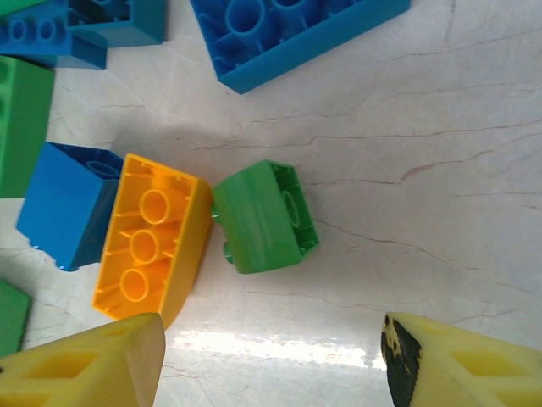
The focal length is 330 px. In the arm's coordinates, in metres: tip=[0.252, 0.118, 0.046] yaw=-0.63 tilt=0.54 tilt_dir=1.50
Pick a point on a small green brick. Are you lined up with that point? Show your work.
Small green brick: at (264, 216)
Going straight down, the gripper lands at: (300, 295)
Offset right in the image: about -0.004 m
Offset up in the image: about 0.032 m
Image right, in the arm's axes = (cos(yaw), sin(yaw)) = (cos(-0.63), sin(-0.63)) = (0.808, -0.589)
Image up, in the arm's axes = (-sin(yaw), cos(yaw)) = (0.589, 0.808)
Move = offset right * image right + offset up * image up = -0.004 * (0.808, -0.589) + 0.032 * (0.589, 0.808) = (0.016, 0.028) m
New position = tip + move = (0.252, 0.118) + (0.016, 0.028) = (0.268, 0.146) m
Length of the move = sqrt(0.016^2 + 0.028^2) = 0.032 m
Lined up (within 0.02 m)? 0.032 >= 0.02, so no
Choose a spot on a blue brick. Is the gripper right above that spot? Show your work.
Blue brick: at (68, 203)
Going straight down, the gripper lands at: (300, 295)
Offset right in the image: about -0.080 m
Offset up in the image: about 0.037 m
Image right, in the arm's axes = (cos(yaw), sin(yaw)) = (cos(-0.63), sin(-0.63)) = (0.808, -0.589)
Image up, in the arm's axes = (-sin(yaw), cos(yaw)) = (0.589, 0.808)
Move = offset right * image right + offset up * image up = -0.080 * (0.808, -0.589) + 0.037 * (0.589, 0.808) = (-0.043, 0.077) m
New position = tip + move = (0.252, 0.118) + (-0.043, 0.077) = (0.209, 0.195) m
Length of the move = sqrt((-0.043)^2 + 0.077^2) = 0.088 m
Lined up (within 0.02 m)? 0.088 >= 0.02, so no
